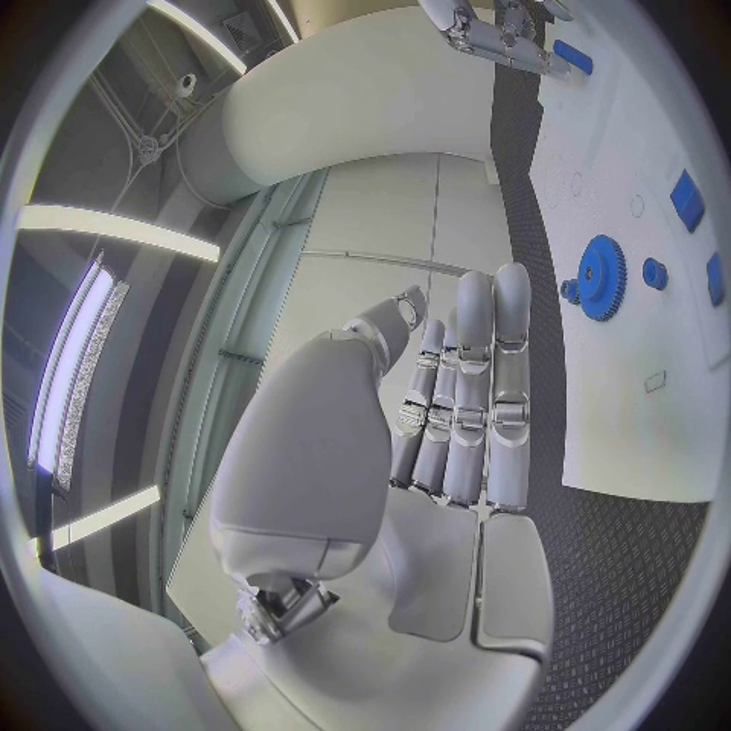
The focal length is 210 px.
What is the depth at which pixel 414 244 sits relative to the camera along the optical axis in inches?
47.08

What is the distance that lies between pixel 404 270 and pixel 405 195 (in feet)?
1.788

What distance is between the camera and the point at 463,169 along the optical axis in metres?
1.241

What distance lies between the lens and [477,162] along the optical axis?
1.221 metres

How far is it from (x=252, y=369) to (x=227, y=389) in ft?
0.911

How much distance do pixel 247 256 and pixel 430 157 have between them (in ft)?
5.662

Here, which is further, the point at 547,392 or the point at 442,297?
the point at 442,297

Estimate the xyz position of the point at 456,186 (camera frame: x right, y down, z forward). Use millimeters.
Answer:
(633, -1064, 1222)

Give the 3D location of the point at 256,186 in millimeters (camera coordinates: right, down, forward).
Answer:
(-980, -1260, 1380)

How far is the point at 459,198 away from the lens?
3.924ft

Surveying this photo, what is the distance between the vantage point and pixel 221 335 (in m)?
1.455

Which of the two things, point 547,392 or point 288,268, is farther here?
point 288,268

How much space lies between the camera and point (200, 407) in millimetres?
1292

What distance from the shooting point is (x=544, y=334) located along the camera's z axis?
210 millimetres

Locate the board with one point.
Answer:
(640, 413)

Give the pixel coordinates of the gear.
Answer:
[597, 277]

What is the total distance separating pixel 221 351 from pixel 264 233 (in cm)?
98.7

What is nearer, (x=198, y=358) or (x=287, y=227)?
(x=198, y=358)

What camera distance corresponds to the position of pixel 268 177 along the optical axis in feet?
4.328
